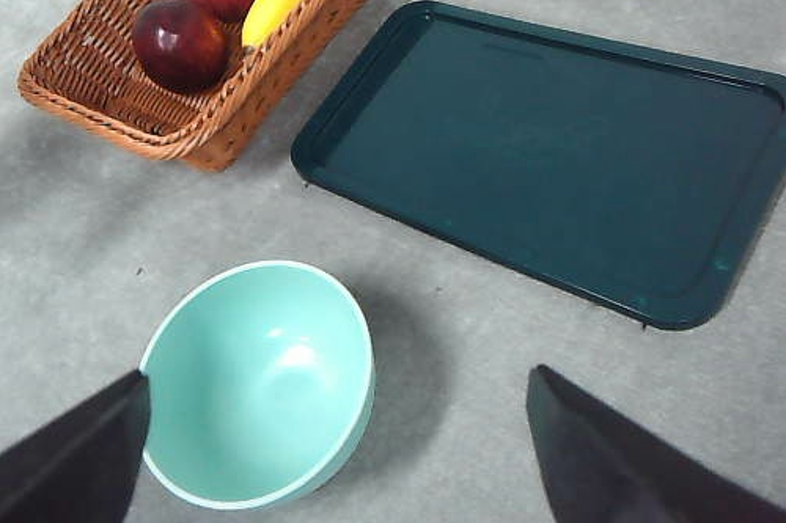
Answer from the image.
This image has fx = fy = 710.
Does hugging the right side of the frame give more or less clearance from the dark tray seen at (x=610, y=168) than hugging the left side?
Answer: less
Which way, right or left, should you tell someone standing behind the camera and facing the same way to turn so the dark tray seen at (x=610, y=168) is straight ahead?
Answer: right
